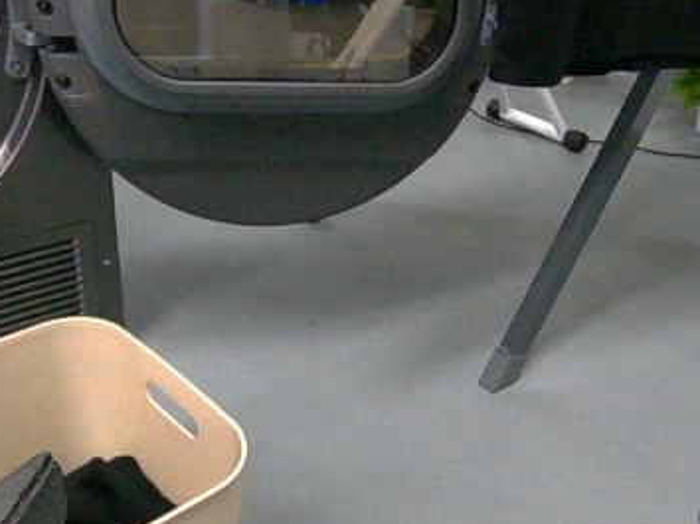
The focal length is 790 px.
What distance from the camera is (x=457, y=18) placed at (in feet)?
2.99

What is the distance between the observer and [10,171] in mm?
851

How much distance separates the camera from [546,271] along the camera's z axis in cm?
109.8

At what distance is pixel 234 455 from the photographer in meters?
0.58

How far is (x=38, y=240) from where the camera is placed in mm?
893

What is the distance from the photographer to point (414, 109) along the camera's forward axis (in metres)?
0.94

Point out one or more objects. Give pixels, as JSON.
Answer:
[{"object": "hamper", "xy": [147, 509]}]

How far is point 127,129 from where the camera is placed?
83.9 cm
